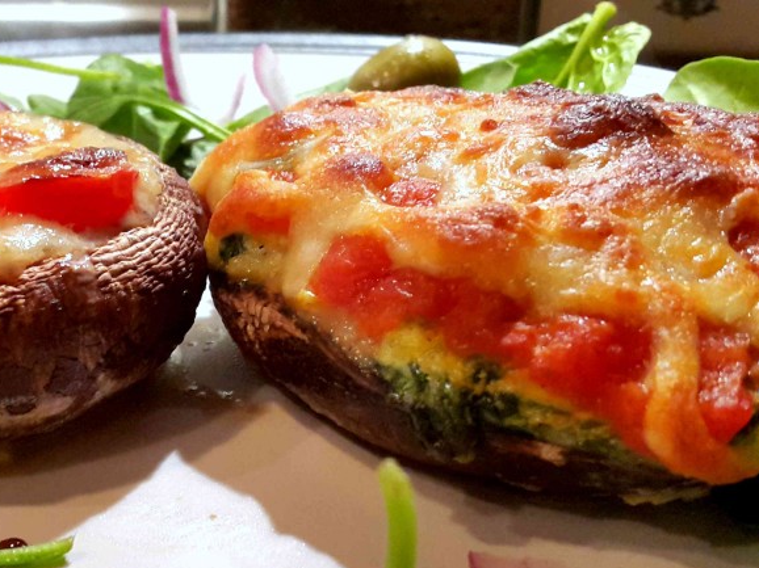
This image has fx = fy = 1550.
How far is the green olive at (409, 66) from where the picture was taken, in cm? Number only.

29

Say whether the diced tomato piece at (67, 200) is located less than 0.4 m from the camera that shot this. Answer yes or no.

Yes

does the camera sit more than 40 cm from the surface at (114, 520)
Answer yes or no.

No

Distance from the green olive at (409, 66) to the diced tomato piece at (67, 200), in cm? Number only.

11

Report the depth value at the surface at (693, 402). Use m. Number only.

0.18

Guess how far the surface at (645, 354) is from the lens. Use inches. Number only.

7

